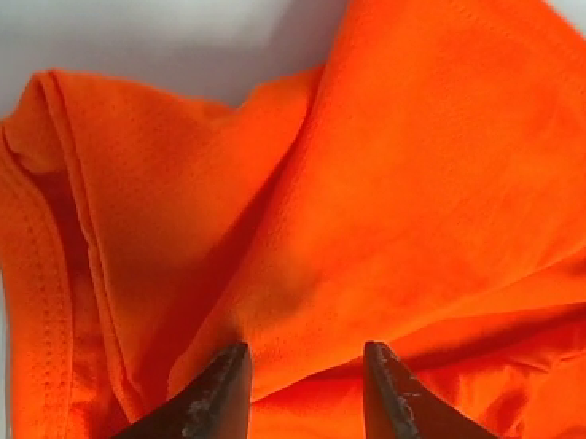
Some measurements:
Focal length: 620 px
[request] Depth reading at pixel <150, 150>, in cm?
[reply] Estimated at 13.5 centimetres.
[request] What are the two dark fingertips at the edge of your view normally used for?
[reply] They are used for gripping and holding objects.
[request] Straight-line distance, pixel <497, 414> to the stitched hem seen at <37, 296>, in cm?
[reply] Estimated: 19.4 centimetres.
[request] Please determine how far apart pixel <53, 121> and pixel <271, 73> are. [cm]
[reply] 6.2 centimetres or so.
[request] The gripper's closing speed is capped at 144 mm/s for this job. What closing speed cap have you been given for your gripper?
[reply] 144 mm/s
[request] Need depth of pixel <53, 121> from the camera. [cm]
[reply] It's about 12.0 centimetres away.
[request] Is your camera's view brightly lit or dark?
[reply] Brightly lit
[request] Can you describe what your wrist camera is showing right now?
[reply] A crumpled orange cloth with stitched edges lies on a pale surface, with two dark gripper fingertips at the bottom of the view.
